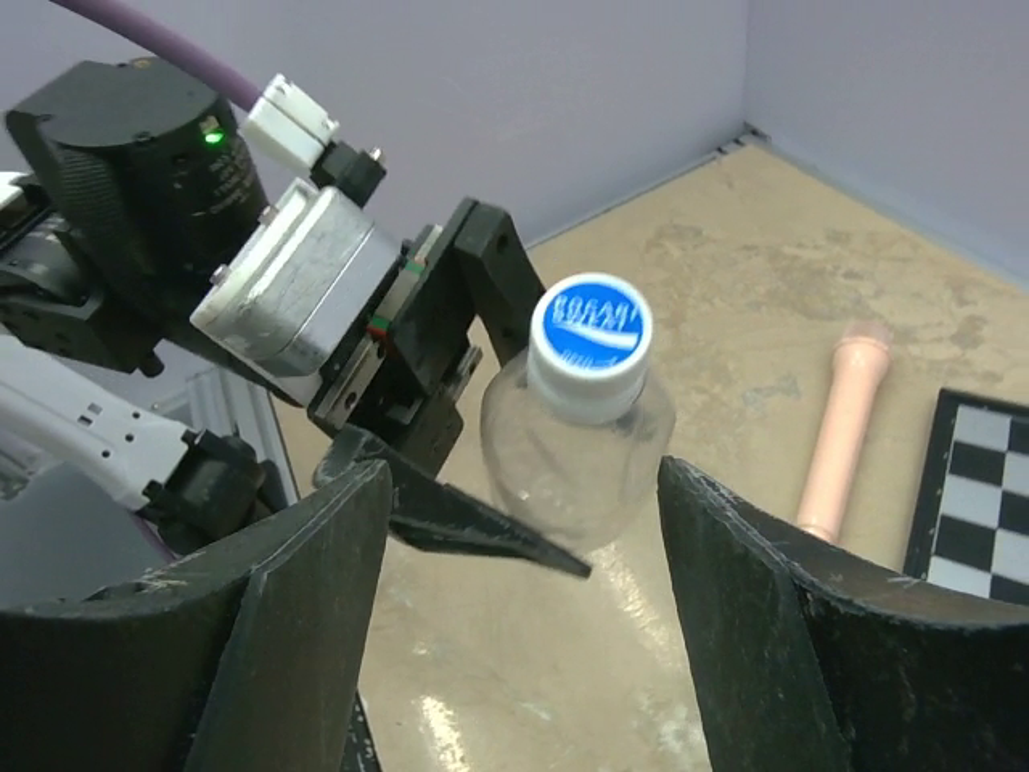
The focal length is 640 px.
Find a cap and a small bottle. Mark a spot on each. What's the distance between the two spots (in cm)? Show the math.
Cap: at (590, 333), depth ≈ 15.0 cm
Small bottle: at (576, 422), depth ≈ 16.7 cm
Difference across the image ≈ 2.2 cm
Depth difference = 16.7 - 15.0 = 1.7 cm
Straight-line distance = √(difference across the image² + depth difference²) = √(2.2² + 1.7²) = 2.8 cm
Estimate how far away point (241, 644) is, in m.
0.075
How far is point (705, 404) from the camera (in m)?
0.593
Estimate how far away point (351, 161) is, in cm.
16.1
